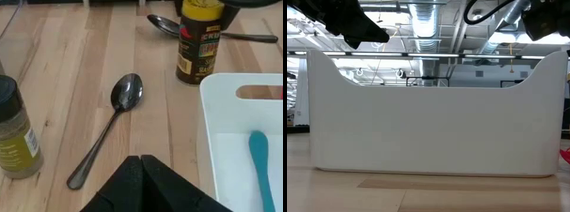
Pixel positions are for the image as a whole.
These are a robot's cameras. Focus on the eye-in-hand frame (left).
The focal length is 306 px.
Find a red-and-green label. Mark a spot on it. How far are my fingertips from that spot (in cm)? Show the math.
Where the fingertips would meet: at (143, 166), depth ≈ 11.0 cm
Red-and-green label: at (200, 26), depth ≈ 35.0 cm
Ahead = object depth - fingertip depth = 35.0 - 11.0 = 24.0 cm
Right of the fingertips ≈ 8.8 cm
Down from the fingertips ≈ -11.9 cm
Distance = √(ahead² + right² + down²) = √(24.0² + 8.8² + (-11.9)²) = 28.2 cm
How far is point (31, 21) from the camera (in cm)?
56.1
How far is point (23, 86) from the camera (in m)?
0.427
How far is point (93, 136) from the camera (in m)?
0.354
